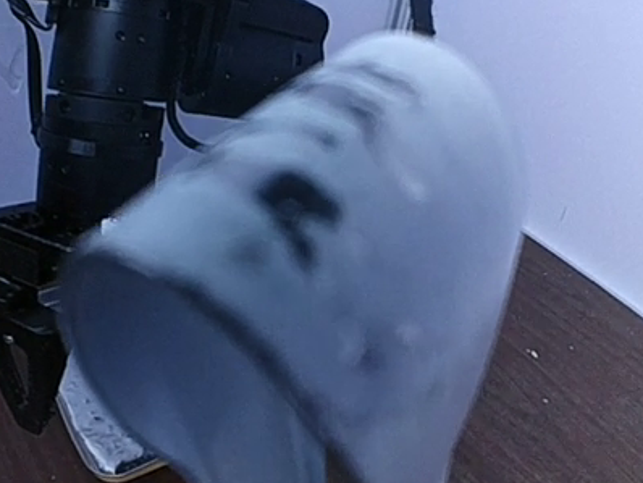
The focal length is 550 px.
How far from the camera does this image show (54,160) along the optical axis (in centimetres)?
21.4

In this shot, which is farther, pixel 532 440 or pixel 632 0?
pixel 632 0

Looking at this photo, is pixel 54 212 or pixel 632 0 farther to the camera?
pixel 632 0

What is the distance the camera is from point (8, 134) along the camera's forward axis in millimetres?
464

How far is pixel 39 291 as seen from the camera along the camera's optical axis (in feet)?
0.65

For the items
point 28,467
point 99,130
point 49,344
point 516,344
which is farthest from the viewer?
point 516,344

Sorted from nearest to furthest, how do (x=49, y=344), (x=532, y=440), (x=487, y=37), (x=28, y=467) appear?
(x=49, y=344), (x=28, y=467), (x=532, y=440), (x=487, y=37)

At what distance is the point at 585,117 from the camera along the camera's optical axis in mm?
573

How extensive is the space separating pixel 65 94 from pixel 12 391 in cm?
13.7

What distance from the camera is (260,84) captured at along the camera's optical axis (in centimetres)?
24.7

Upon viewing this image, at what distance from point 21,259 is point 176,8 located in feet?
0.41

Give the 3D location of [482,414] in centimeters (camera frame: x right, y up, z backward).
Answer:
(12.8, -13.8, -41.1)

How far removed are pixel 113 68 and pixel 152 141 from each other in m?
0.04

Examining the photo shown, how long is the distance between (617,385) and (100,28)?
50.5 cm

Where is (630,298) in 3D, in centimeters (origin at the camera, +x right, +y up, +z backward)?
(37.0, -7.0, -58.4)

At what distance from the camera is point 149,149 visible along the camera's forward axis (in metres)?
0.23

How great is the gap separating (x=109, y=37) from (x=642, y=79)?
21.25 inches

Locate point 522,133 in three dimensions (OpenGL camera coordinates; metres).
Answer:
(0.251, 0.133, -0.644)

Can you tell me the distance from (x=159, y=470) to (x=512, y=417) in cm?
27.4

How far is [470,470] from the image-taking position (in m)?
0.37

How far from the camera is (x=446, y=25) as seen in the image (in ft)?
2.23

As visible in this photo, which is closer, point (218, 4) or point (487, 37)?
point (218, 4)

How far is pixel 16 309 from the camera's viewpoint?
19.1 cm
